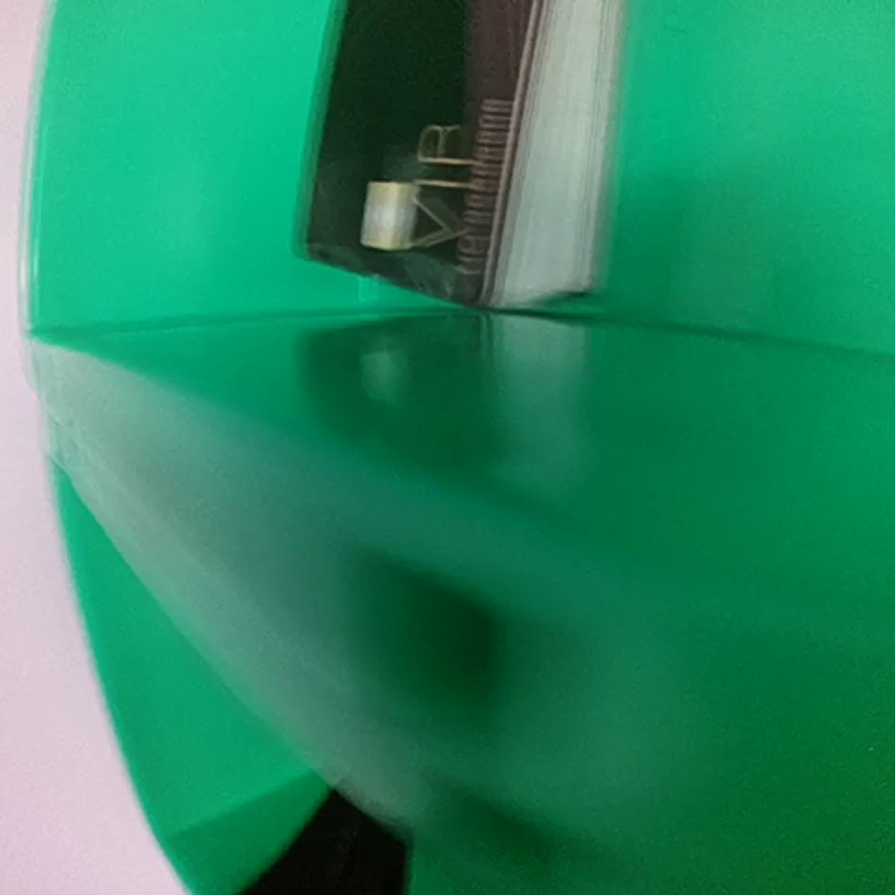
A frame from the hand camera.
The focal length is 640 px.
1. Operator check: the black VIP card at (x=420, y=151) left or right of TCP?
left
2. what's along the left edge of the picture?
It's a plain pale pink background surface.
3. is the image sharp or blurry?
Blurry, looks like motion blur
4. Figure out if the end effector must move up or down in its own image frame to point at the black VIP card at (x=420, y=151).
up
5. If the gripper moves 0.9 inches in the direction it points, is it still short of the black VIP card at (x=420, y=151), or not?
yes
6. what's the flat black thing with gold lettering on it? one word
Card
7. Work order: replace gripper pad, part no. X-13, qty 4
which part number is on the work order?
X-13
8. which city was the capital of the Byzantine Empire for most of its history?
Constantinople
